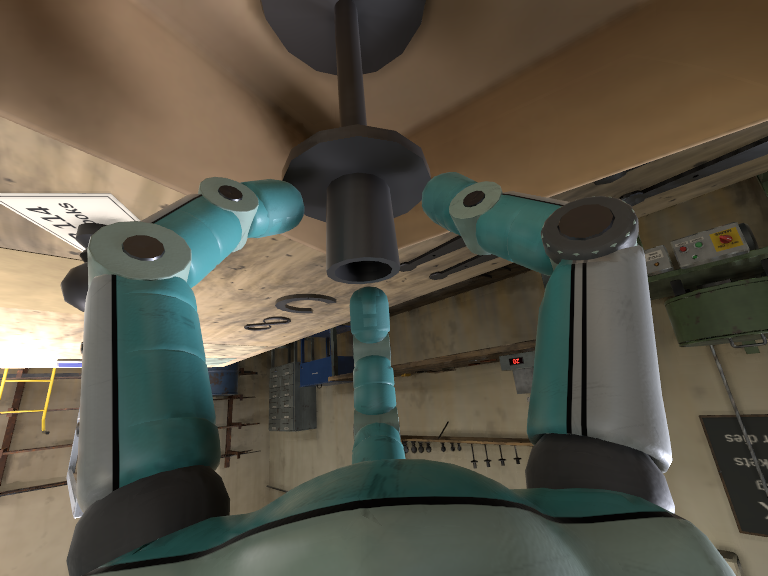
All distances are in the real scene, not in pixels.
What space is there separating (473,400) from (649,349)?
3.19 m

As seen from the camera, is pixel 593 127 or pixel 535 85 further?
pixel 535 85

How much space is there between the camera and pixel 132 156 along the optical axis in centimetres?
15.0

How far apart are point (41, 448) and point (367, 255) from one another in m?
5.45

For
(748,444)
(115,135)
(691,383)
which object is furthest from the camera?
(691,383)

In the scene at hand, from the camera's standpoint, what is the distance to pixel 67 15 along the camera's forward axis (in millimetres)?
142

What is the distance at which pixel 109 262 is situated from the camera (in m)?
0.06

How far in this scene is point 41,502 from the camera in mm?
3839

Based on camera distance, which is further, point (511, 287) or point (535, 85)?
point (511, 287)

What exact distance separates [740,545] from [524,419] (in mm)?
1204

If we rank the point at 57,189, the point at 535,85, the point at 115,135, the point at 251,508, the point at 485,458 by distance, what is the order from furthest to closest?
the point at 251,508
the point at 485,458
the point at 57,189
the point at 535,85
the point at 115,135

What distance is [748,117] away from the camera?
15.5 cm

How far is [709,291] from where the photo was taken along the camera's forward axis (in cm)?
153.5

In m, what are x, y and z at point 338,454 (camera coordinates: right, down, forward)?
(-0.582, 2.129, 4.284)

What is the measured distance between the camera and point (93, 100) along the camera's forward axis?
142mm

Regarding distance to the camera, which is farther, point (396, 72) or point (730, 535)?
point (730, 535)

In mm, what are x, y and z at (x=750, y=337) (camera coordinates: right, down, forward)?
(1690, 228, 1545)

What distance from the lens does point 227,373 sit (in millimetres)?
4326

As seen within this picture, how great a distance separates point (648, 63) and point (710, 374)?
2511mm

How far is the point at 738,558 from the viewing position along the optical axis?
5.653 ft

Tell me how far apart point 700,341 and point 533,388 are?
209.8 centimetres

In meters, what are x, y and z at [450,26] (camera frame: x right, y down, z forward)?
(0.039, -0.152, 0.195)

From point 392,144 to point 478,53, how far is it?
0.496 feet
